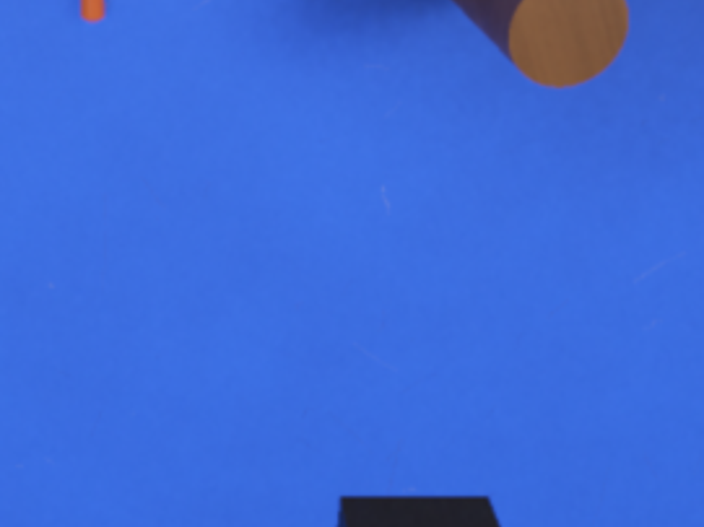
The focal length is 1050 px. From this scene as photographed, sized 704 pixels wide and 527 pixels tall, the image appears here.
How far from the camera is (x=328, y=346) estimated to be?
364mm

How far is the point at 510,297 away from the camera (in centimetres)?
36.6

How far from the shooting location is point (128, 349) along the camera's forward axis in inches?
13.86

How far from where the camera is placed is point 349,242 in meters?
0.346

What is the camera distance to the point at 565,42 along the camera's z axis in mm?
240
